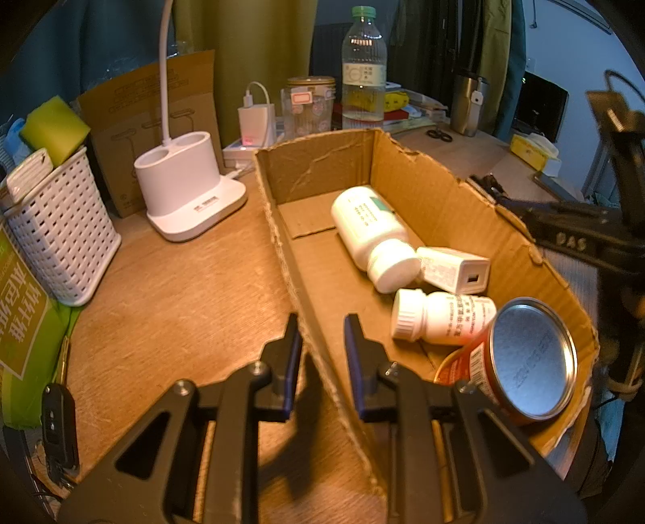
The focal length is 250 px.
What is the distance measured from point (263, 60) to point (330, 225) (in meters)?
0.34

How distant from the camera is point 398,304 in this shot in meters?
0.13

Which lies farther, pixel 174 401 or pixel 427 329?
pixel 427 329

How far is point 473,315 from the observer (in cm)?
11.6

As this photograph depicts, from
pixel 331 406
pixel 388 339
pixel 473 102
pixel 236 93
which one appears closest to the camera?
pixel 331 406

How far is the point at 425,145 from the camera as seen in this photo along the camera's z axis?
1.278ft

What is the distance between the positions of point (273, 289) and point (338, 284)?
0.153 ft

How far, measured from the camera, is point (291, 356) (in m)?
0.09

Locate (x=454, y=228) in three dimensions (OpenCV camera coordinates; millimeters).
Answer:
(98, -23, 162)

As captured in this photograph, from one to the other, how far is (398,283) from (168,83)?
0.29m

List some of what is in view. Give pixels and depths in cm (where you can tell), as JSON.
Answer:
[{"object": "car key", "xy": [58, 427]}, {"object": "white charger", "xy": [455, 269], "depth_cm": 12.9}, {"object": "small white bottle", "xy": [439, 316], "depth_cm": 11.8}, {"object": "large white bottle", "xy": [373, 233], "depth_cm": 15.5}, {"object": "green pack", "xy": [24, 306]}, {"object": "red can", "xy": [520, 358], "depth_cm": 6.5}]

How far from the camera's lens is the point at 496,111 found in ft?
2.51

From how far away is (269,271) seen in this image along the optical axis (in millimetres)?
186

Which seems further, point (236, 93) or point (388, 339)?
point (236, 93)

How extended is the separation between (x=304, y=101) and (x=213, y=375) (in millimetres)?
287

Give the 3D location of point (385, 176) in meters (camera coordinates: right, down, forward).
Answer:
(0.064, -0.083, 0.229)

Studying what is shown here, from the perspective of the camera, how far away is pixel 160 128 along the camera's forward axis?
210 millimetres

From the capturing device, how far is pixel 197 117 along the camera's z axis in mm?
230
